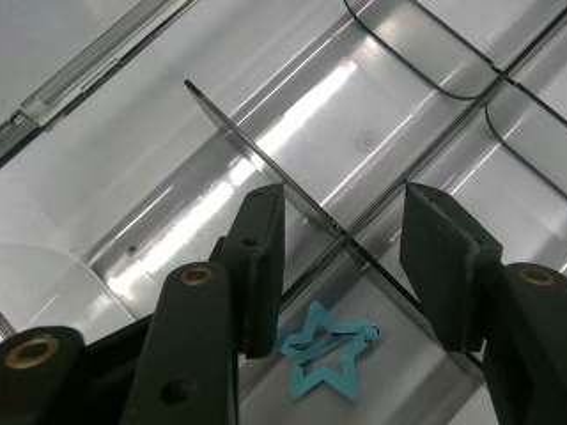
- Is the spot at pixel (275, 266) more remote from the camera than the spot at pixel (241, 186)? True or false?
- False
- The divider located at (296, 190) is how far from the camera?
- The depth of the divider located at (296, 190) is 11.8 centimeters.
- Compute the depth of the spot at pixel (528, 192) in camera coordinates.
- Looking through the camera, the spot at pixel (528, 192) is about 11.2 centimeters away.
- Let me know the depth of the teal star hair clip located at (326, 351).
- The distance between the lens and the teal star hair clip located at (326, 351) is 10.8 centimeters.
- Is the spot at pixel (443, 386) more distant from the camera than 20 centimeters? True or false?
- False
